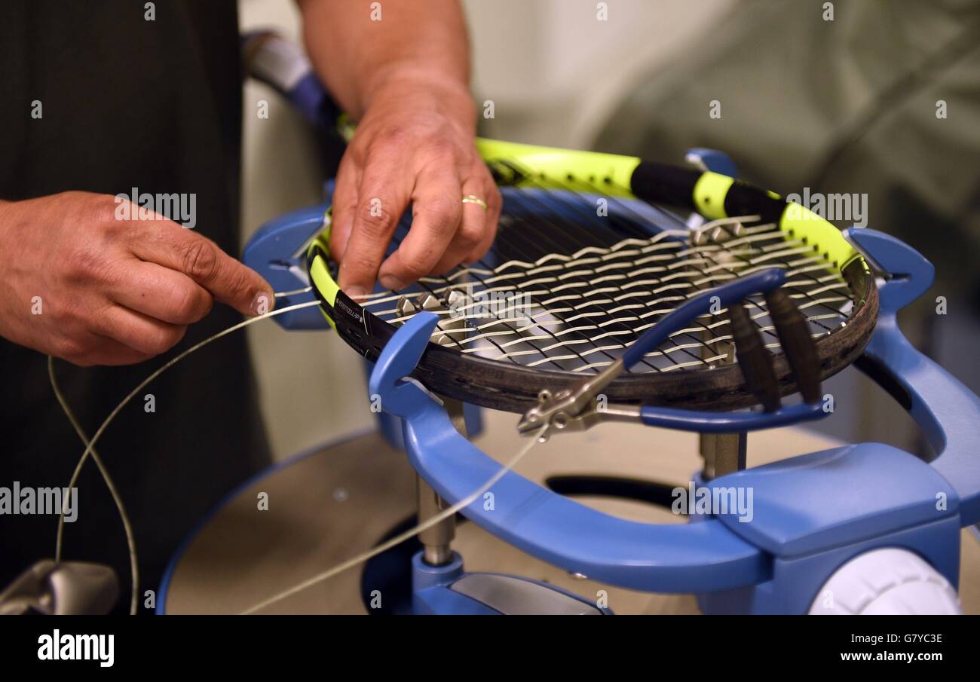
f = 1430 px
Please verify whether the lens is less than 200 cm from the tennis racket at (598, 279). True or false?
true
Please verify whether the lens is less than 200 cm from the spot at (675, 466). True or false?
true
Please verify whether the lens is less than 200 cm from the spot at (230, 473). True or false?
true
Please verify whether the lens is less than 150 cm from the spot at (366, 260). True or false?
true
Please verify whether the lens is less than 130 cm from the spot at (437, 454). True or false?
true
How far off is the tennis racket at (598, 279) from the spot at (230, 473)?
roughly 411 mm
